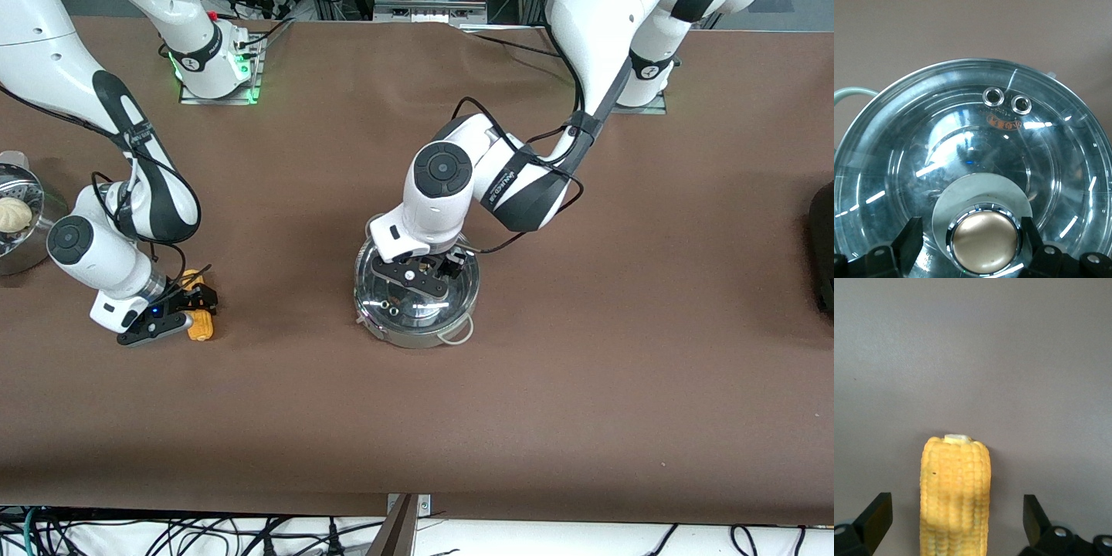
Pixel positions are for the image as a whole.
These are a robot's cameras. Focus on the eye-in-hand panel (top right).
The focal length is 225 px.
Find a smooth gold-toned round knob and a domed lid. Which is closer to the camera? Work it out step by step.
Smooth gold-toned round knob: at (984, 243), depth ≈ 12.8 cm
Domed lid: at (972, 139), depth ≈ 19.4 cm
Comparison: 12.8 < 19.4
Closer to the camera: smooth gold-toned round knob
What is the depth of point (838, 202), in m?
0.175
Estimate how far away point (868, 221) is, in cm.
18.7
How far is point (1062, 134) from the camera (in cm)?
19.4
